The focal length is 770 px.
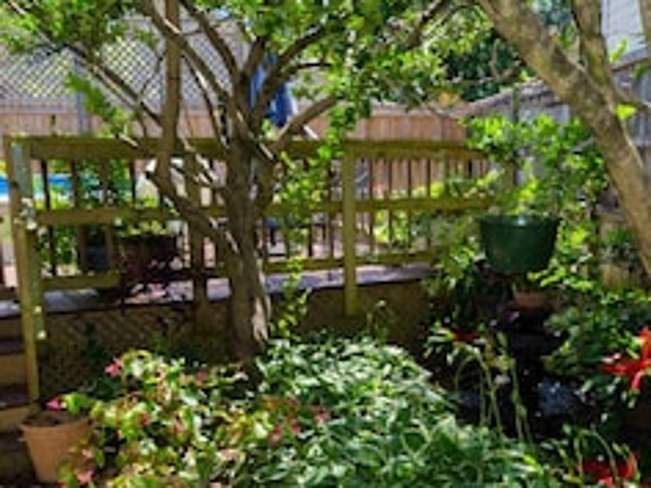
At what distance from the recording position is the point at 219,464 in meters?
3.18

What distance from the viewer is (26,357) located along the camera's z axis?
14.2 feet

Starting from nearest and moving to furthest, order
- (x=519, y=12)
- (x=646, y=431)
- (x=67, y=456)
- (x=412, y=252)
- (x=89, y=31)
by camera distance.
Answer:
(x=519, y=12) → (x=646, y=431) → (x=67, y=456) → (x=89, y=31) → (x=412, y=252)

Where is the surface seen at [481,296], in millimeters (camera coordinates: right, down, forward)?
(1020, 345, 4863)

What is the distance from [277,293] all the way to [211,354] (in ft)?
2.17

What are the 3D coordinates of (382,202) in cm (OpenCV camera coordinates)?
(44, -28, 565)

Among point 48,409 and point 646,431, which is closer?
point 646,431

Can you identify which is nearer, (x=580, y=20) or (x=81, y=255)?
(x=580, y=20)

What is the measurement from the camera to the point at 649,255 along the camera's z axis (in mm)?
1930

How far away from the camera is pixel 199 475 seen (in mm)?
3097

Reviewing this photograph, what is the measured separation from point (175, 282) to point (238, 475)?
7.54 feet

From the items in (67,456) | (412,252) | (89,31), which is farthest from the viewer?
(412,252)

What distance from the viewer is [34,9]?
14.8ft

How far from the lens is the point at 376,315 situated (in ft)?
17.8

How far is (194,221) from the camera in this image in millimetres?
4303

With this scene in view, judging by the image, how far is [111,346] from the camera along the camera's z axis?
4.80 metres

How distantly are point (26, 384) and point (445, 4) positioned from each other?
306 cm

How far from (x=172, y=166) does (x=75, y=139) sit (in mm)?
881

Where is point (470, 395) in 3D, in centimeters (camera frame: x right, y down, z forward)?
(75, 78, 381)

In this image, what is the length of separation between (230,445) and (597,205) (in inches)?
103

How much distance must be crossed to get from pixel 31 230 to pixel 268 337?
135 centimetres

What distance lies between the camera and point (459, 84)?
3954 mm

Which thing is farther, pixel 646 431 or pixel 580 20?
pixel 646 431
